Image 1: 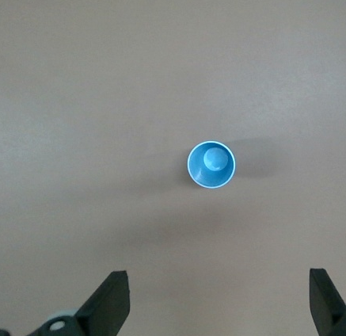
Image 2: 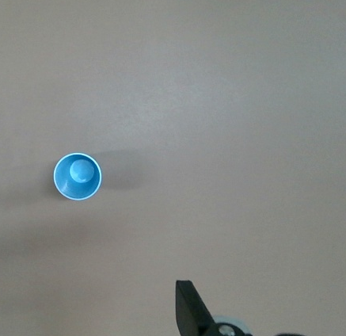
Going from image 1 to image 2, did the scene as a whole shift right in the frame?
No
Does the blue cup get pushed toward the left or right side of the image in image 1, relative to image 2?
Right
